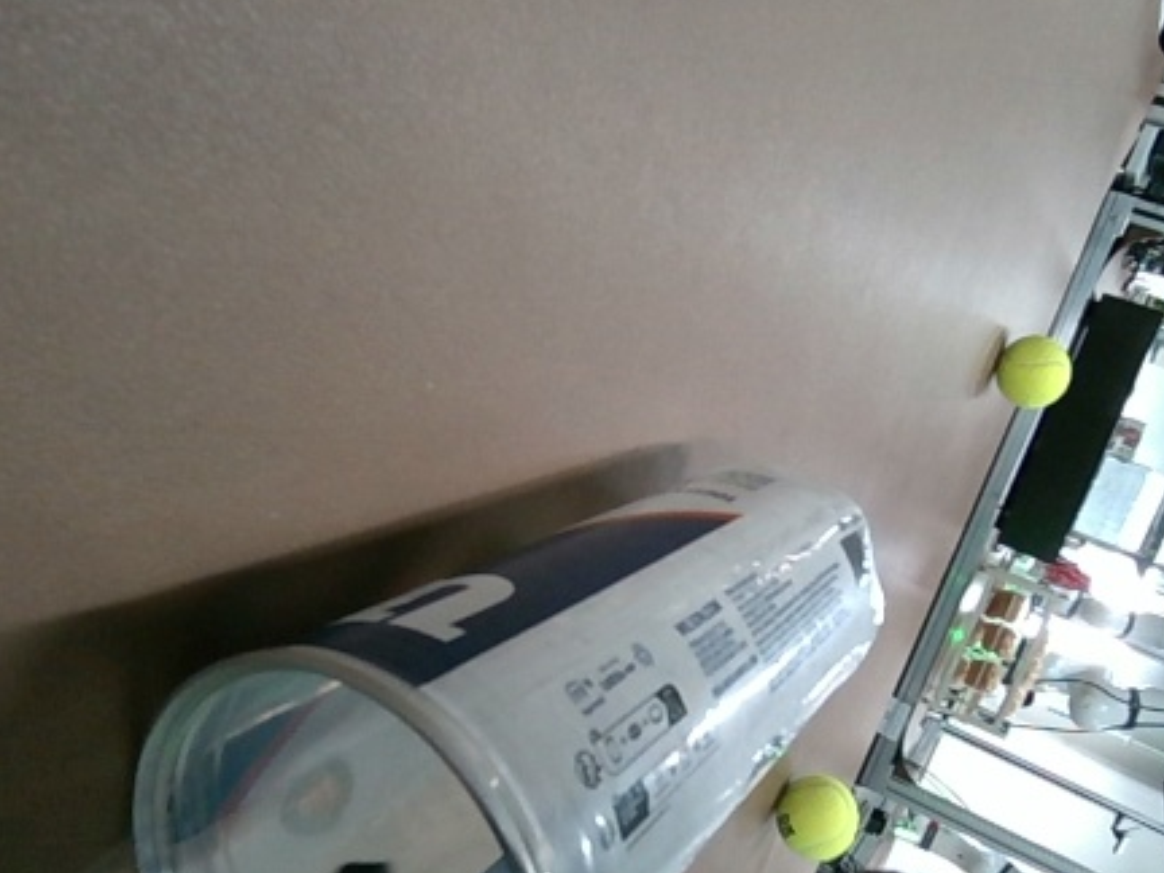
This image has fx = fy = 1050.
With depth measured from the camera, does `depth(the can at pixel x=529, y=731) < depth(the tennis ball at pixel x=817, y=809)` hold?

Yes

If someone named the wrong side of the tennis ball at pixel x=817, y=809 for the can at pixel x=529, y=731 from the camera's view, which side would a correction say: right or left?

Left

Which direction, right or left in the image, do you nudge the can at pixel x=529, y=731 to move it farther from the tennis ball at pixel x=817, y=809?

Left

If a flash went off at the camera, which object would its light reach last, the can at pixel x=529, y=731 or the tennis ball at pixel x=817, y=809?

The tennis ball

